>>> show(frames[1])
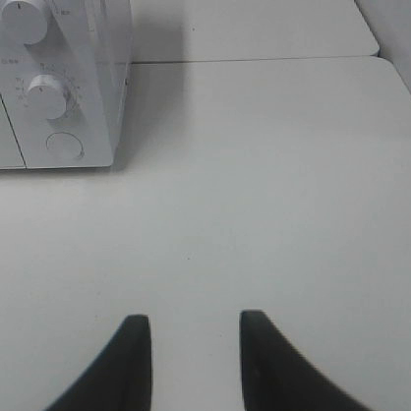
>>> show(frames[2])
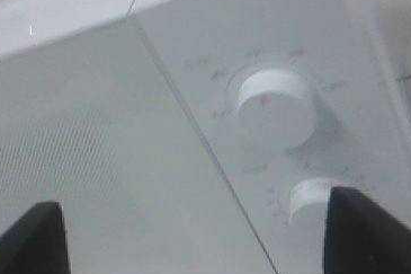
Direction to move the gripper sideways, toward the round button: right.
